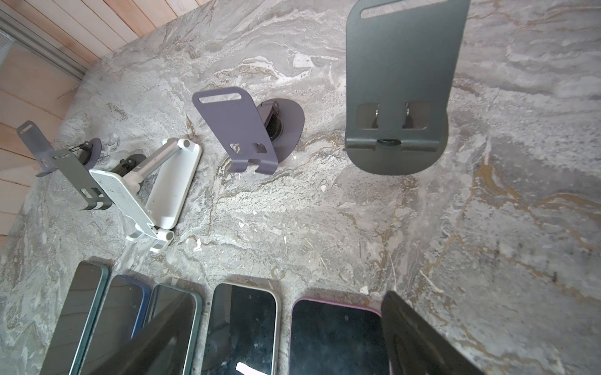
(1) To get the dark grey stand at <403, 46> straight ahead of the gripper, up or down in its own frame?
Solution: up
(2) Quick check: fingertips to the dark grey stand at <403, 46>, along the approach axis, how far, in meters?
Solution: approximately 0.074 meters
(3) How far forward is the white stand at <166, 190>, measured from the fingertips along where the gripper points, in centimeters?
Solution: approximately 18.6 centimeters
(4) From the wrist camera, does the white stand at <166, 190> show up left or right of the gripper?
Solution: left
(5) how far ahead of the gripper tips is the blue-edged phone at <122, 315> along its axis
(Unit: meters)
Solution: approximately 0.096 meters
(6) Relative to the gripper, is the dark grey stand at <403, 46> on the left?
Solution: no
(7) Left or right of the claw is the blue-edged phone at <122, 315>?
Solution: left
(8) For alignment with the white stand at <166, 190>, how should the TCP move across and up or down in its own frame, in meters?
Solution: left: 0.156 meters / down: 0.046 meters
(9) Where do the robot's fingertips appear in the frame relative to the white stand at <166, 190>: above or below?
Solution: below
